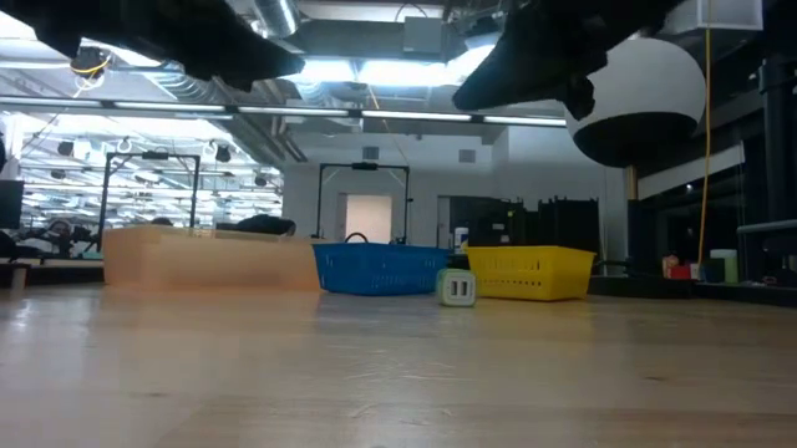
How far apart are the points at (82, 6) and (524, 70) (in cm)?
35.1
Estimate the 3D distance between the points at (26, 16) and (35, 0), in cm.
2.0
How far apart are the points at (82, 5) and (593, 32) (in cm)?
38.7
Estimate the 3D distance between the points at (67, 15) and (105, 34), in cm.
2.9
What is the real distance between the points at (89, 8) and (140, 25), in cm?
11.1
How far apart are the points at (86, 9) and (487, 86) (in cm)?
32.6
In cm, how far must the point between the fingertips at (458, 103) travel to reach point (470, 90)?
1.5
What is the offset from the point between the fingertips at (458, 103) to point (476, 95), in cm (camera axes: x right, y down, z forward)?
1.1, -0.2, -1.5
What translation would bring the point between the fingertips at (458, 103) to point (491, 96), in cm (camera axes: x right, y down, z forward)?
2.1, 0.0, -1.8
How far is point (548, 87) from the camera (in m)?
0.298
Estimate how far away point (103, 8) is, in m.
0.326
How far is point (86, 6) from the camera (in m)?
0.326
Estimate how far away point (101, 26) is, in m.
0.334
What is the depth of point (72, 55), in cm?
36.3
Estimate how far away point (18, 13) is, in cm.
34.7
